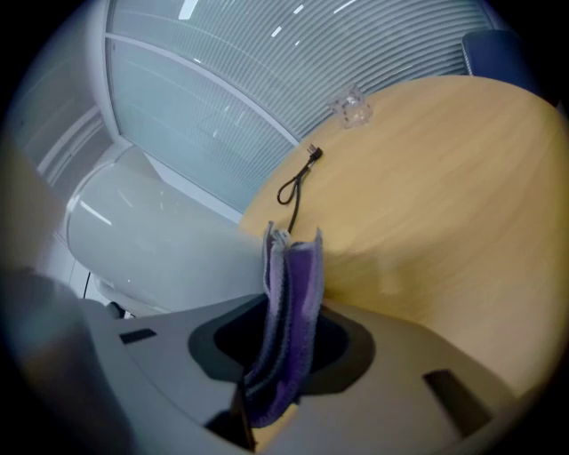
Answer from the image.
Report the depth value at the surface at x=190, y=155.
From the lens, the surface at x=190, y=155 is about 912 millimeters away.

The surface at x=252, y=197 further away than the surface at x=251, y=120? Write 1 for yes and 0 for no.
1

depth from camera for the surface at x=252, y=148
The distance between the lens and the surface at x=252, y=148 is 759 millimeters.

